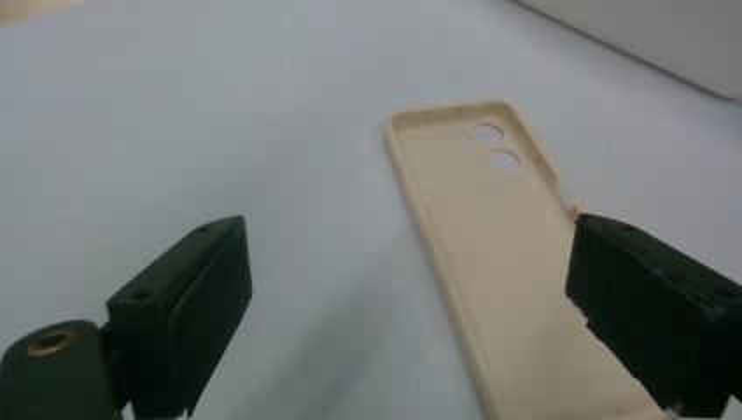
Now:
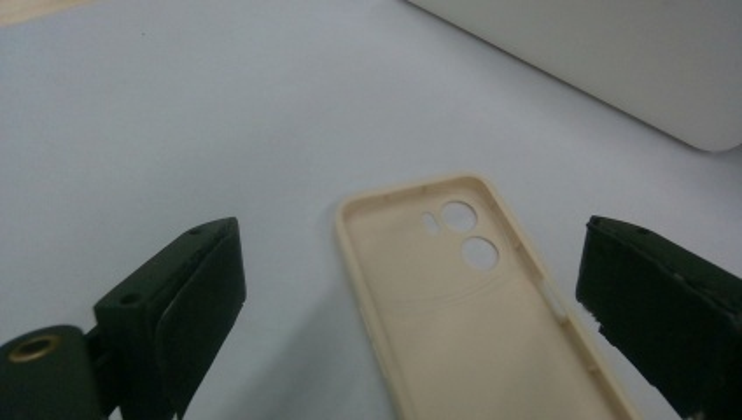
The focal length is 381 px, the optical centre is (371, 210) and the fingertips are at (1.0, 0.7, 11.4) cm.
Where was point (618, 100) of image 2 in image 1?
[640, 51]
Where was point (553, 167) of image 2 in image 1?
[576, 104]
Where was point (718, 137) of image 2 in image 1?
[735, 81]
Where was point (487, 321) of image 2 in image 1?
[506, 208]
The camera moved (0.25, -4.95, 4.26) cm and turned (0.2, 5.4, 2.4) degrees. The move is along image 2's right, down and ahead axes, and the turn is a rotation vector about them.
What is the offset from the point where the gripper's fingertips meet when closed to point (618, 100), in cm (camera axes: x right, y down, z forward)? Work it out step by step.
Same point in image 1: (640, 51)
Lens distortion: small
Without the rotation = (640, 51) rotated by (-0.2, -5.4, -2.4) degrees = (583, 52)
Disparity in y = 52 - 100 = -48 px
Pixels from centre = 52 - 210 = -158 px
Depth = (focal length * move down - pixels from centre * move ahead) / disparity = (381 * (-4.95) - (-158) * 4.26) / (-48) = (-1885.95 - (-673.08)) / (-48) = -1212.87 / (-48) = 25.3 cm
Right of the camera ≈ 16.6 cm
Down from the camera ≈ -7.4 cm
Offset = (right, down, depth) - fingertips = (16.6, -7.4, 25.3) - (1.0, 0.7, 11.4) = (15.6, -8.1, 13.9) cm
Between the fingers? no
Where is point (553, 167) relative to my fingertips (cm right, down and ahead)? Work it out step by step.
Same point in image 1: (576, 104)
Lens distortion: small
Without the rotation = (576, 104) rotated by (-0.2, -5.4, -2.4) degrees = (527, 103)
Disparity in y = 103 - 167 = -64 px
Pixels from centre = 103 - 210 = -107 px
Depth = (focal length * move down - pixels from centre * move ahead) / disparity = (381 * (-4.95) - (-107) * 4.26) / (-64) = (-1885.95 - (-455.82)) / (-64) = -1430.13 / (-64) = 22.3 cm
Right of the camera = (x - centre x) * depth / focal length = (553 - 371) * 22.3 / 381 = 10.7 cm
Down from the camera = (y - centre y) * depth / focal length = (167 - 210) * 22.3 / 381 = -2.5 cm
Offset = (right, down, depth) - fingertips = (10.7, -2.5, 22.3) - (1.0, 0.7, 11.4) = (9.7, -3.2, 10.9) cm
Between the fingers? no
